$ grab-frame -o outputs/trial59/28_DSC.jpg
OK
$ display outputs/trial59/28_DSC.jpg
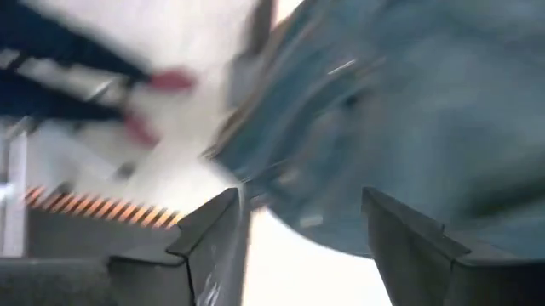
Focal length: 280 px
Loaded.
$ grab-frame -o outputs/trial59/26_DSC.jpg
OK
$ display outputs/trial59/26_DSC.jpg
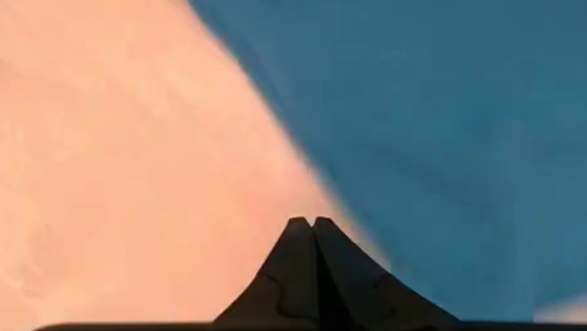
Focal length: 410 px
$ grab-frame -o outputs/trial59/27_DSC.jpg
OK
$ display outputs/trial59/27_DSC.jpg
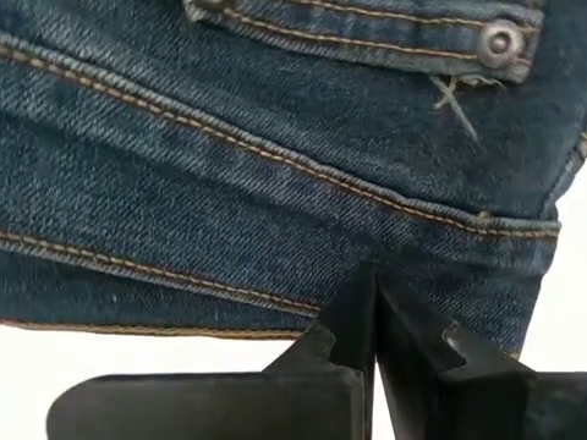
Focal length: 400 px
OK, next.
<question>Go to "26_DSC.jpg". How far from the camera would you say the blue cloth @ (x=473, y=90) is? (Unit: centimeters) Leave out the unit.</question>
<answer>15.7</answer>
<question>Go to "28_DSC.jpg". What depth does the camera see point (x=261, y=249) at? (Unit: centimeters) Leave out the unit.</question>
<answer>28.5</answer>
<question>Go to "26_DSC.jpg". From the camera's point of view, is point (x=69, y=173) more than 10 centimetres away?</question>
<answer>yes</answer>
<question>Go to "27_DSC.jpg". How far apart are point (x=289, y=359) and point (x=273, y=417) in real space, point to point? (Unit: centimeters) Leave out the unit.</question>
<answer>2.6</answer>
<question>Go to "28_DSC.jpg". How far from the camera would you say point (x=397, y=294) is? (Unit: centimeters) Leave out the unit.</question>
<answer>8.8</answer>
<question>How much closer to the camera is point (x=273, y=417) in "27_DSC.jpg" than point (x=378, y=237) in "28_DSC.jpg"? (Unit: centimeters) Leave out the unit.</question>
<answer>6.1</answer>
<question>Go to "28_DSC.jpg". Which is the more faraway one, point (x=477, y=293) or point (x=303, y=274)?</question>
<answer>point (x=303, y=274)</answer>
